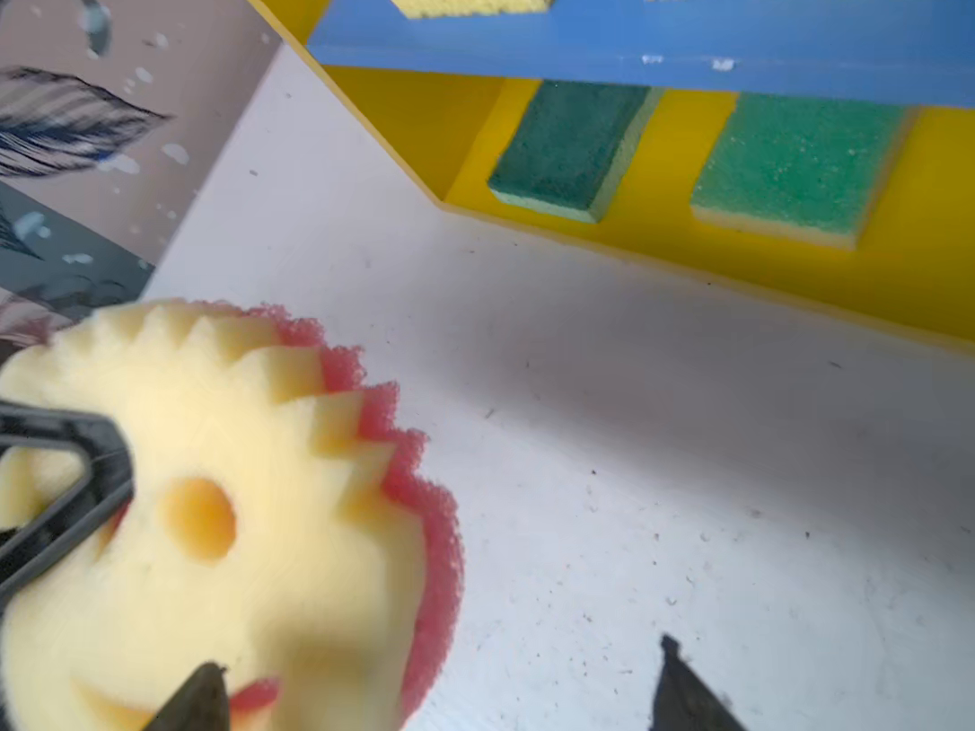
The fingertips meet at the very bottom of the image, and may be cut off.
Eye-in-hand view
- How far off are the gripper fingertips from the round smiley sponge @ column 278, row 553? Answer in a sentence.
- The round smiley sponge @ column 278, row 553 sits 3.3 cm from the gripper's fingertips.
